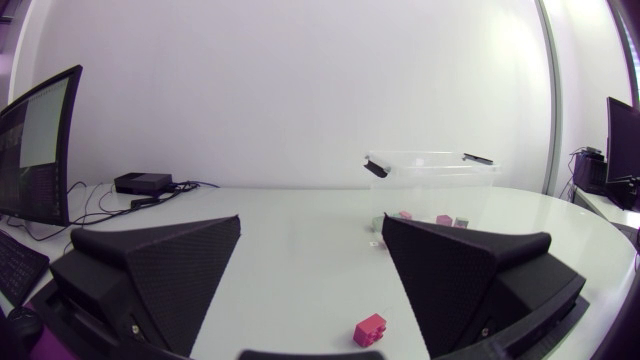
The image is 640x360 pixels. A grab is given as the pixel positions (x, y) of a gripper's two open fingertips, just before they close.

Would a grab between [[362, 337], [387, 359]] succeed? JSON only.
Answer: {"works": false, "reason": "finger_hits_object"}

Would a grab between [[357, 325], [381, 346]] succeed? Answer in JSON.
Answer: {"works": true}

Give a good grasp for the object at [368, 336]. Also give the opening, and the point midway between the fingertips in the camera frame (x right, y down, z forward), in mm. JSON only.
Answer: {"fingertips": [[345, 340], [387, 327]], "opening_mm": 57, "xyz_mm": [68, 206, 209]}

